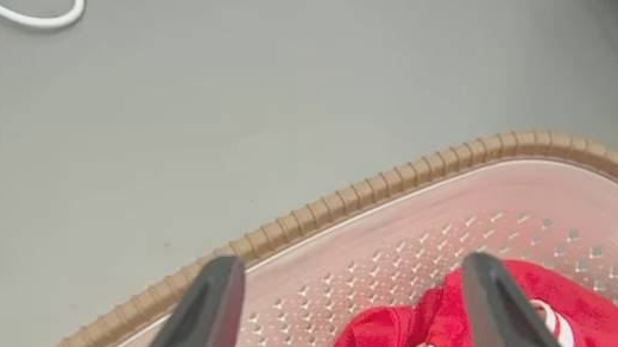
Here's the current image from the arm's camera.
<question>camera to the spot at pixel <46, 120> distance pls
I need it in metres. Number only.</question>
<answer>0.447</answer>
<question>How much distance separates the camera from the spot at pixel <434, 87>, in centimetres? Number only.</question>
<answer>44.9</answer>
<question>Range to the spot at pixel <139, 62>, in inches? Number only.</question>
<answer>18.6</answer>
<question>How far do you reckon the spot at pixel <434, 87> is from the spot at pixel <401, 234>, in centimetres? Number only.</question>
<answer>22.0</answer>
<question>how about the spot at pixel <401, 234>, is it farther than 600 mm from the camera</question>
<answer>No.</answer>
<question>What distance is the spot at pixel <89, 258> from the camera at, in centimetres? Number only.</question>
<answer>38.9</answer>
